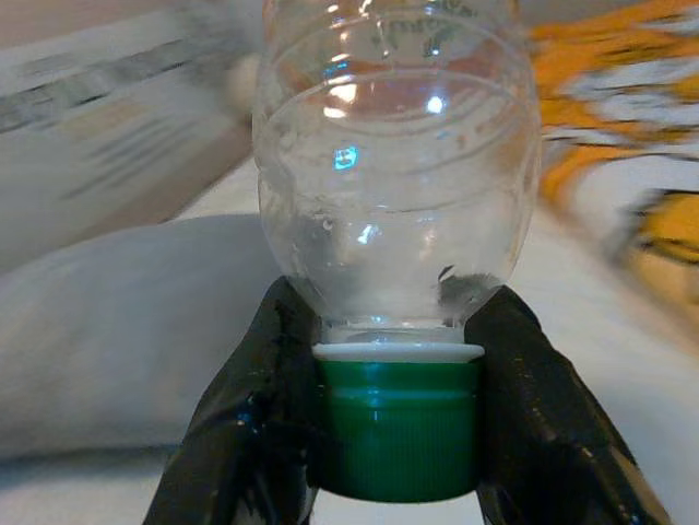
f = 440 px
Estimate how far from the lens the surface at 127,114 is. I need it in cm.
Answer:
About 94.0 cm
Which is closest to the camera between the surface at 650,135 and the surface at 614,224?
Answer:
The surface at 614,224
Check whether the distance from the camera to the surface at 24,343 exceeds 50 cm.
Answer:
No
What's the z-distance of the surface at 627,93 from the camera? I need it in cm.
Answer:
About 59.4 cm
